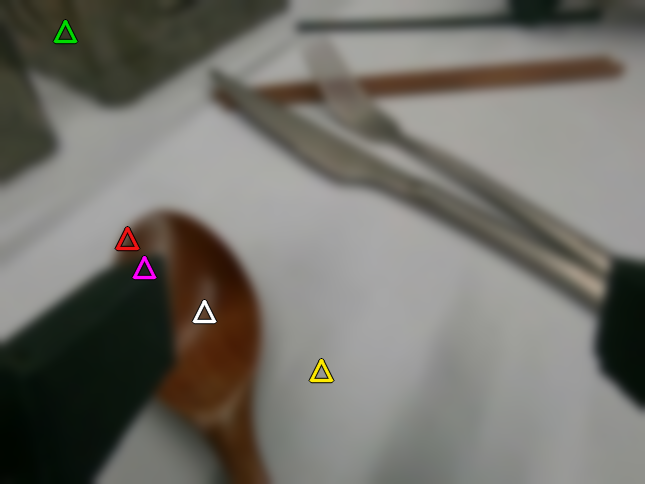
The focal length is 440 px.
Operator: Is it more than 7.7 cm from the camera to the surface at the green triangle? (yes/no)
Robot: yes
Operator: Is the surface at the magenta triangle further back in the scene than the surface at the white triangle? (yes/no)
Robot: no
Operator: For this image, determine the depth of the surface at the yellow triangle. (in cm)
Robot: 13.7 cm
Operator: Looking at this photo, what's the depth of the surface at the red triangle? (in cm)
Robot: 14.2 cm
